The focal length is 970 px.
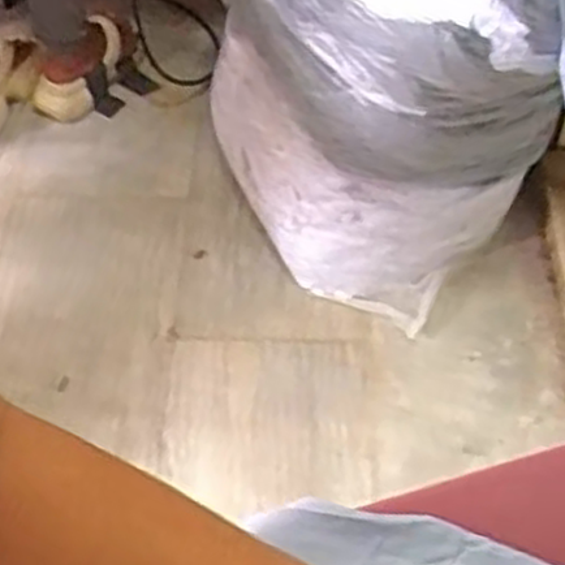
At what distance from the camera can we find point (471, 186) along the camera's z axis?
4.751 feet

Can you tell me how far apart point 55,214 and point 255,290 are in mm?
373

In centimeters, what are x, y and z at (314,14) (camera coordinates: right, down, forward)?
(4.2, -35.7, 129.7)

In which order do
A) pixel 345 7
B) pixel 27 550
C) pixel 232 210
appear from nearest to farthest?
pixel 27 550, pixel 345 7, pixel 232 210

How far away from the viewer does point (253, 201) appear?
1.55 m

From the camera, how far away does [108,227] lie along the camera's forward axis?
1.60 metres

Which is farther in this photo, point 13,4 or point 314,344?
point 13,4

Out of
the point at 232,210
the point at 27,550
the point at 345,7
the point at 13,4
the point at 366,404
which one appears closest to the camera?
the point at 27,550

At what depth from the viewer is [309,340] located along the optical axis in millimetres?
1472

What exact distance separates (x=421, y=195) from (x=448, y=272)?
172 mm

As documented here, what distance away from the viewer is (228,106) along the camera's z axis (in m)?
1.60

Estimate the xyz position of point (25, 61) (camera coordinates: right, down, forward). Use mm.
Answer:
(-469, -403, 1770)

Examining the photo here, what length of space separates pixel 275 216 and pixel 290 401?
28.7cm

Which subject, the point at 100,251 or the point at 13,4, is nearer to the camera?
the point at 100,251

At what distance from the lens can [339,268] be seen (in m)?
1.47

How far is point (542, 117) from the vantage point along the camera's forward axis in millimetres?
1403

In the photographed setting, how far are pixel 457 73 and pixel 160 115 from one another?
719 millimetres

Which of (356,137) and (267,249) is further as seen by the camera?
(267,249)

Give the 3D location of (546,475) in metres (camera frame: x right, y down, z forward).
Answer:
(0.110, 0.080, 0.408)

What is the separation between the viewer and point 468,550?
36.5 centimetres

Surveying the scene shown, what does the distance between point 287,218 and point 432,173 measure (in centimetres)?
24.4

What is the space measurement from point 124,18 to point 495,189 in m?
0.77

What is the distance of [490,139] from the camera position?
135.2cm
